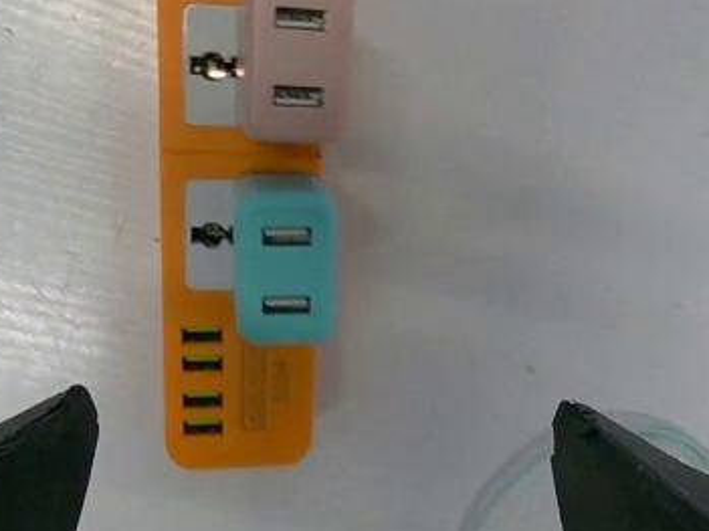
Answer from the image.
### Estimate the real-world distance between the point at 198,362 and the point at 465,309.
Around 103 millimeters.

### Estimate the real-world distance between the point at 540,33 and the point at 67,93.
Around 160 millimeters.

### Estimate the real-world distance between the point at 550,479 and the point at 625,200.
Around 115 millimeters.

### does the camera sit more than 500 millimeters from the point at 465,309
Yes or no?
No.

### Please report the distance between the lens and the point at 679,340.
Around 315 millimeters.

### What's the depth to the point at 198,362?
Around 250 millimeters.

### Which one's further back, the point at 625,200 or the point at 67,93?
The point at 625,200.

